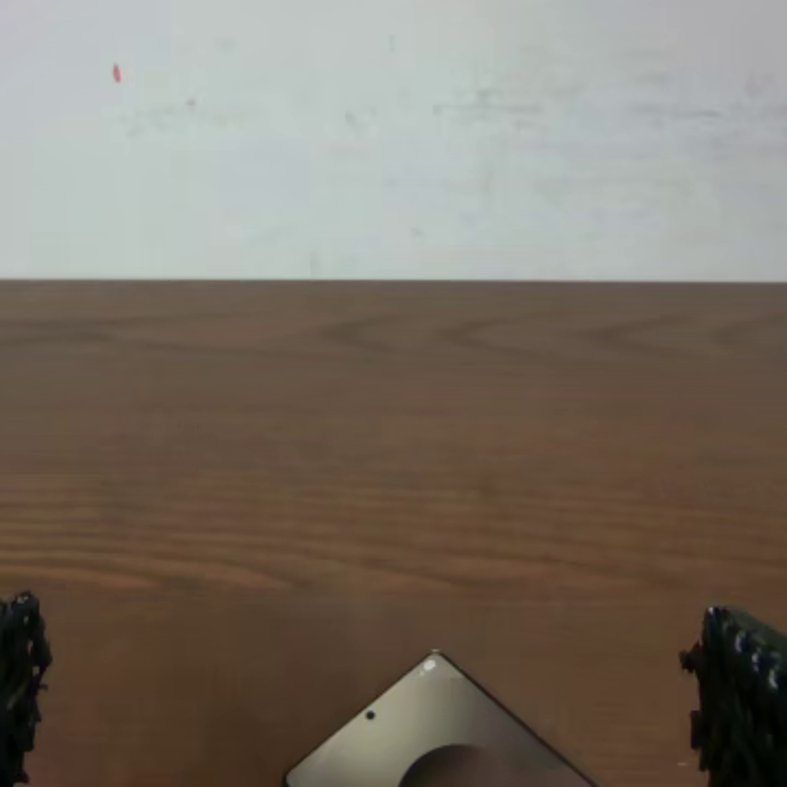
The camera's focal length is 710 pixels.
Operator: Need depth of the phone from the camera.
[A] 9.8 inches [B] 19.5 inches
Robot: A
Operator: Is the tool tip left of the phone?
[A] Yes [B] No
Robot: A
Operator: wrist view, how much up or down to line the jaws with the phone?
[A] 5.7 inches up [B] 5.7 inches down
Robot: B
